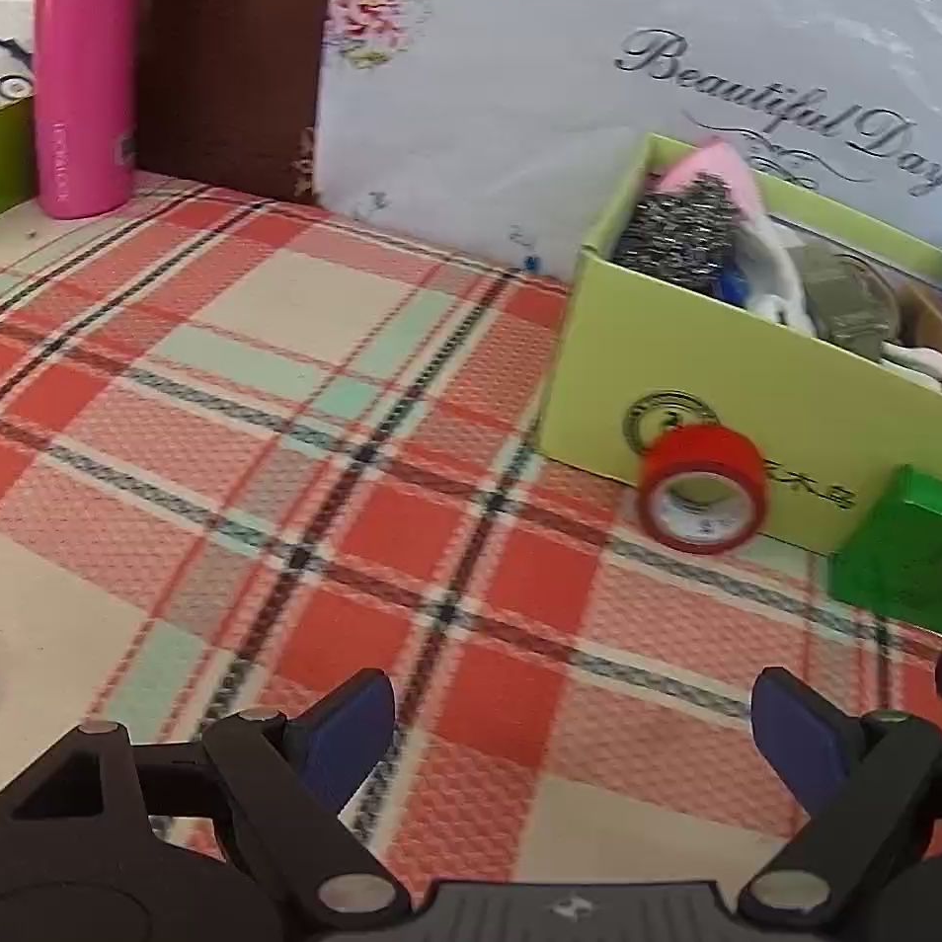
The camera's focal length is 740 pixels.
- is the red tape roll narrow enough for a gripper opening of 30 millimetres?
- no
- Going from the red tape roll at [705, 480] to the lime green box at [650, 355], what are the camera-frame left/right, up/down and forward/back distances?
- 21 millimetres left / 40 millimetres up / 19 millimetres back
